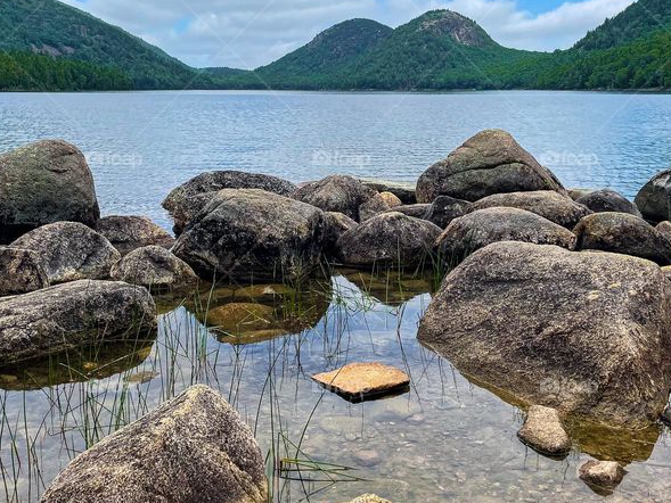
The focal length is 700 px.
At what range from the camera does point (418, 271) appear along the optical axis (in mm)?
14347

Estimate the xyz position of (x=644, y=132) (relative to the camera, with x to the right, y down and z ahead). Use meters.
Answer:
(25.48, -9.87, 58.21)

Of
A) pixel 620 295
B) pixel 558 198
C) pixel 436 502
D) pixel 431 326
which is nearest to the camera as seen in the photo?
pixel 436 502

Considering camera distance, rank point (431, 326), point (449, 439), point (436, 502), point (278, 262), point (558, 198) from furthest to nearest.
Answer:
1. point (558, 198)
2. point (278, 262)
3. point (431, 326)
4. point (449, 439)
5. point (436, 502)

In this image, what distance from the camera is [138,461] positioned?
5.36m

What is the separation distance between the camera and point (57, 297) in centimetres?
969

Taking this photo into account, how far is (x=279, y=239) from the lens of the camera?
13.6 metres

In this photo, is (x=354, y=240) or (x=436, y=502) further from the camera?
(x=354, y=240)

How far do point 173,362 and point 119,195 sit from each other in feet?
63.8

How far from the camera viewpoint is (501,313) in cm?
898

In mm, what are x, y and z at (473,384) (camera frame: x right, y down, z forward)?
(1637, 1575, 8442)

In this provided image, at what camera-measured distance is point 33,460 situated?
21.1ft

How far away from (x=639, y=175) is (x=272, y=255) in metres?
25.1

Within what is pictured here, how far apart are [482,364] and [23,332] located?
5.89m

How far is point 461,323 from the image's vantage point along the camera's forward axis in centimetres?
939

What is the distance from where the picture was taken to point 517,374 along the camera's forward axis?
827cm

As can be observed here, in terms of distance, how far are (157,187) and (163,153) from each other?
639 inches

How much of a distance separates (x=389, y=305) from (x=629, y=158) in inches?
1296

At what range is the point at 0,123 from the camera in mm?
66189

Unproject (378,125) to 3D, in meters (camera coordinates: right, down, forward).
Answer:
(4.60, -13.50, 74.66)

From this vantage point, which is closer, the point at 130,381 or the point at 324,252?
the point at 130,381

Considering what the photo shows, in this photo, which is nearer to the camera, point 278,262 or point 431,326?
point 431,326

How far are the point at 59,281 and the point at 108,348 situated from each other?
3.47 metres
